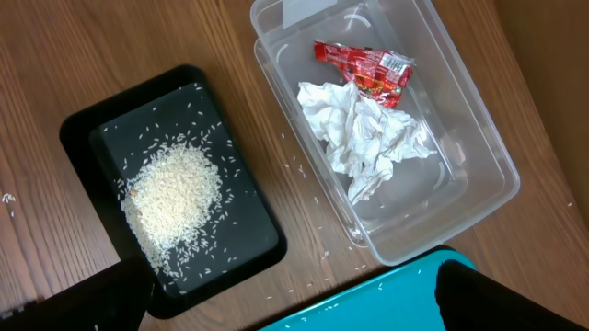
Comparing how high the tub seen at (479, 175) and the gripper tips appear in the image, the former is higher.
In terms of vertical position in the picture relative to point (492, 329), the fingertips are further up.
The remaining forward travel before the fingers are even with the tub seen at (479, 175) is 270mm.
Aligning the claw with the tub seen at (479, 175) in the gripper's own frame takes 237mm to the right and 107mm down.
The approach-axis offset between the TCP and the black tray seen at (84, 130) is 286mm.
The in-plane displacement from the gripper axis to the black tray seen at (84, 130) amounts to 268mm to the left and 51mm down.
